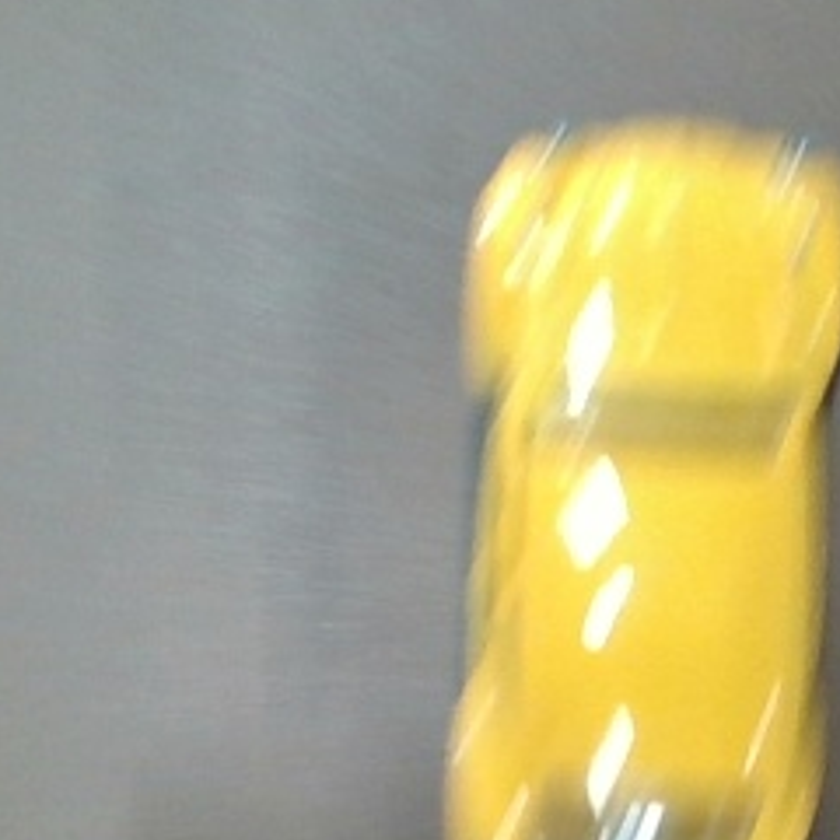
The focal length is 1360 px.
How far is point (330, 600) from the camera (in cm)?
17.9
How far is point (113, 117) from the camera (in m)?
0.175
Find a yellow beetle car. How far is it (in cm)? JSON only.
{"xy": [659, 264], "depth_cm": 12.8}
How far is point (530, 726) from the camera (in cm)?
13.3
